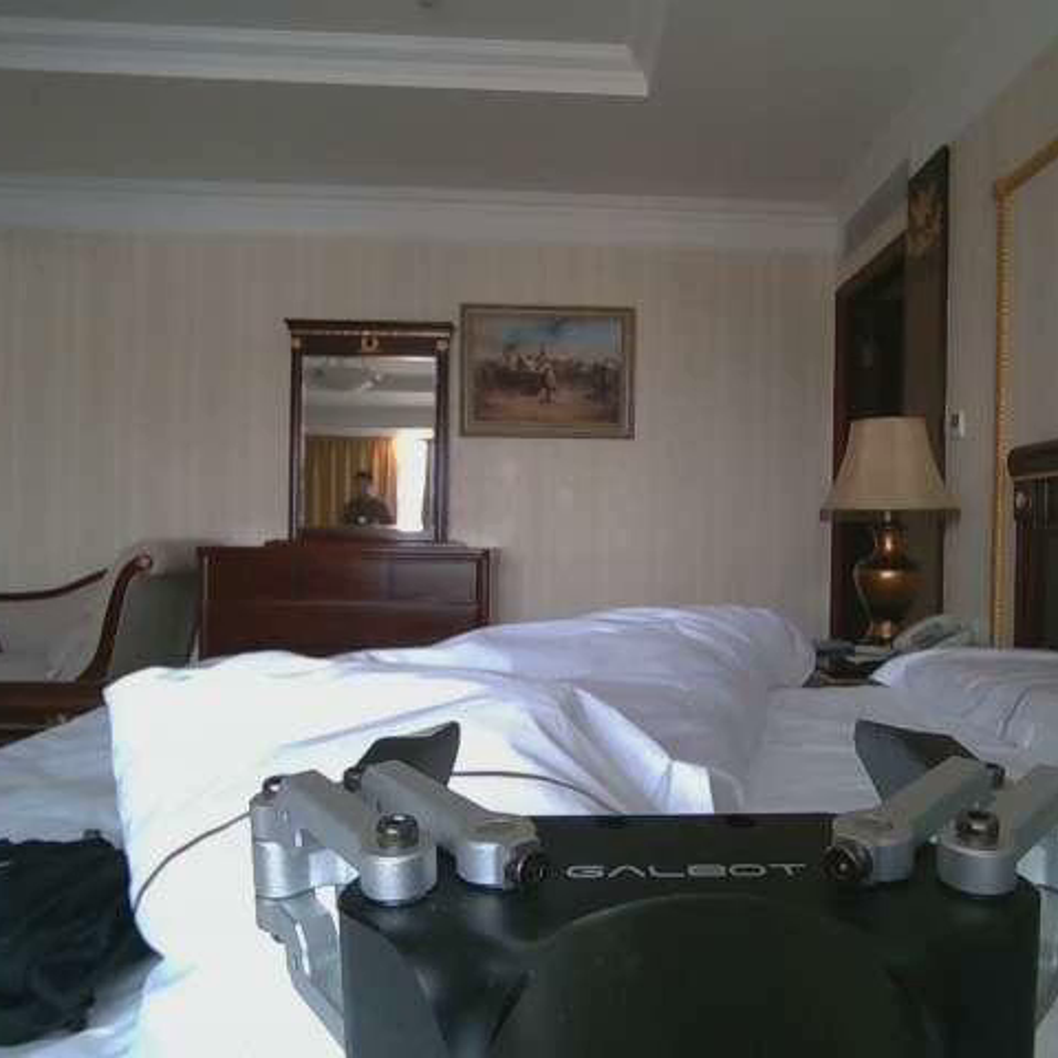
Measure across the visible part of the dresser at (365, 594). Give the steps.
Physical span ≈ 112.7 cm
Edges: (202, 600), (490, 591)
Apparent span = √((490 − 202)² + (600 − 591)²) = 288 px
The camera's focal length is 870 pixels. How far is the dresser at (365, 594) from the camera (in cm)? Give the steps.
Distance = focal length × physical span / apparent span = 870 × 112.7 / 288 = 340.4 cm
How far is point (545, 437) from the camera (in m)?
3.931
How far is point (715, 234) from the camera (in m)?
3.964
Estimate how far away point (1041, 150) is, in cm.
225.6
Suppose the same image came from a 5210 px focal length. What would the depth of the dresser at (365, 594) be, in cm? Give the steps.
Distance = focal length × physical span / apparent span = 5210 × 112.7 / 288 = 2038.8 cm
